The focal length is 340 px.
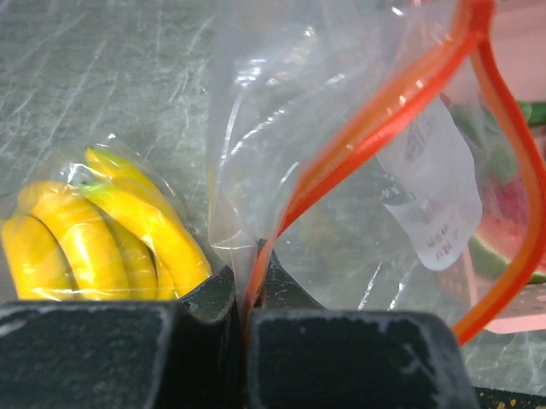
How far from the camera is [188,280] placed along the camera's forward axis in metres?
0.277

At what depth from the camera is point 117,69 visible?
1.172 ft

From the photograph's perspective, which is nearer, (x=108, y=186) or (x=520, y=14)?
(x=108, y=186)

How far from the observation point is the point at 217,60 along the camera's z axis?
1.144 ft

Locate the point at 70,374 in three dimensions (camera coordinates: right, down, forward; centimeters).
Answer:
(-1.9, 1.6, 3.1)

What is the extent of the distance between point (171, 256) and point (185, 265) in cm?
1.4

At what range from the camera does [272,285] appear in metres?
0.092

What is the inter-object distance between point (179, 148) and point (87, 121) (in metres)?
0.107

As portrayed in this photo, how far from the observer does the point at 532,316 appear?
23.7 cm

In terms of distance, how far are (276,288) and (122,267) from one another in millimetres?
220

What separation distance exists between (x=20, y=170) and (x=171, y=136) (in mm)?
173

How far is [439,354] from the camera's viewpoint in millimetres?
32

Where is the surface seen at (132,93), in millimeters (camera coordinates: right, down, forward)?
(-149, -121, 355)

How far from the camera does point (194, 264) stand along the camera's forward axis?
0.278m

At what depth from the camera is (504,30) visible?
1.083 feet

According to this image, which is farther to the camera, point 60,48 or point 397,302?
point 60,48

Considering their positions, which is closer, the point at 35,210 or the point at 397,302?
the point at 35,210

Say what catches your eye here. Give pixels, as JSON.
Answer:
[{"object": "clear zip-top bag", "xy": [341, 77]}, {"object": "zipper", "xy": [384, 111]}]
